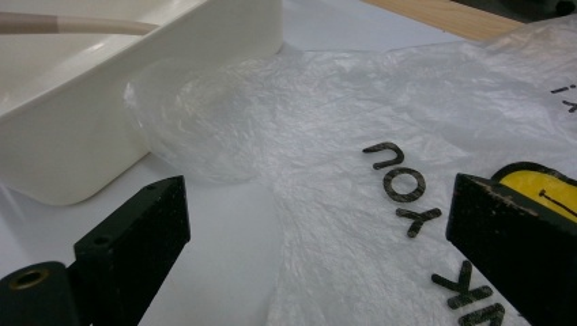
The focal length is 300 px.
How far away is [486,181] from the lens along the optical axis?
0.275 feet

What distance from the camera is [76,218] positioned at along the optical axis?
0.214 meters

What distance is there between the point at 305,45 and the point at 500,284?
280mm

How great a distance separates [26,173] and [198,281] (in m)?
0.122

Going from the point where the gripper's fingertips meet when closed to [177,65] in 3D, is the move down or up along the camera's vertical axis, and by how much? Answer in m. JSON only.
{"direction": "up", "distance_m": 0.075}

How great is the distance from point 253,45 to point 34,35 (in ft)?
0.726

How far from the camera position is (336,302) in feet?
0.567

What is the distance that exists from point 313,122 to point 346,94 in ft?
0.145

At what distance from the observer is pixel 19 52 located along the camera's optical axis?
0.286 m

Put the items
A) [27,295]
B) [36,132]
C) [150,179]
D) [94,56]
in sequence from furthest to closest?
[94,56]
[150,179]
[36,132]
[27,295]

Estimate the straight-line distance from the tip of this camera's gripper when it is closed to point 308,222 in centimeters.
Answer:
9.4

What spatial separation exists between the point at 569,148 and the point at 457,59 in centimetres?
11.4

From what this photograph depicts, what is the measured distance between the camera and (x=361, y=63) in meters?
0.285

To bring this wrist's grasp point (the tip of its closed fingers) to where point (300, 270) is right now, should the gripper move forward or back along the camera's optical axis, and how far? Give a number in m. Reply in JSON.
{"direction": "forward", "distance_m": 0.072}

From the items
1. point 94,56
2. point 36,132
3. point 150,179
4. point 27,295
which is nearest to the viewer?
point 27,295

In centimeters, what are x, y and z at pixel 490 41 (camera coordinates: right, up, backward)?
(18.1, 10.9, -26.3)

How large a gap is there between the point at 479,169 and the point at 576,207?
5.4 centimetres

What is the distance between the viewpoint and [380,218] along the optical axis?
0.197m

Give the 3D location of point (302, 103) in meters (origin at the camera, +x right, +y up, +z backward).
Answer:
(0.013, 0.052, -0.262)

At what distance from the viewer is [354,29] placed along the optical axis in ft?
1.041

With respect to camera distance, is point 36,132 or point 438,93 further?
point 438,93

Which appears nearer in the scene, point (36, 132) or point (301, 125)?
point (36, 132)

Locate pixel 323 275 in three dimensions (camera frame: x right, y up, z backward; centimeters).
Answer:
(2.2, -6.9, -18.2)

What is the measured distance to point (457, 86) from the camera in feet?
0.783

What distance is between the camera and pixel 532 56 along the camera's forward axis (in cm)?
23.5

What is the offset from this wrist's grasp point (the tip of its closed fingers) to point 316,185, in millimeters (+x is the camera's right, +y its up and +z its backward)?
(12, -10, -103)

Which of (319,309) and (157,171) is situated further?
(157,171)
